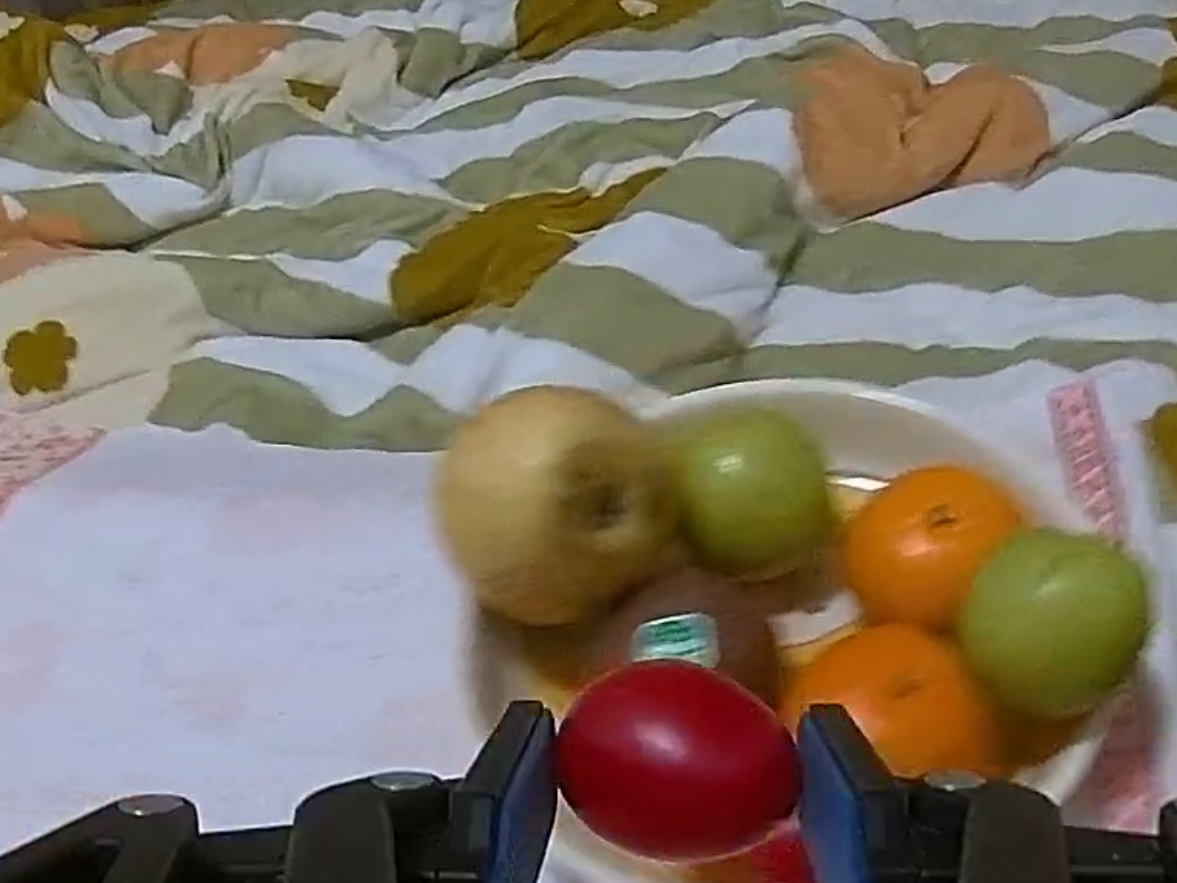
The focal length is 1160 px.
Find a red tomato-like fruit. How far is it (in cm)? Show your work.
Position in the image: (672, 758)
Edges: (612, 671), (733, 850)
Apparent span = sqrt((733 - 612)^2 + (850 - 671)^2) = 216 px
Physical span ≈ 2.6 cm
Depth = focal length * physical span / apparent span = 1160 * 2.6 / 216 = 14.0 cm
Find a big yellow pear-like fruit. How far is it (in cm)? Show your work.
Position in the image: (553, 485)
Edges: (453, 562), (657, 441)
Apparent span = sqrt((657 - 453)^2 + (562 - 441)^2) = 237 px
Physical span ≈ 6.8 cm
Depth = focal length * physical span / apparent span = 1160 * 6.8 / 237 = 33.3 cm
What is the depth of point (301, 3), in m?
1.248
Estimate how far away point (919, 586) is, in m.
0.325
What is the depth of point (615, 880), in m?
0.280
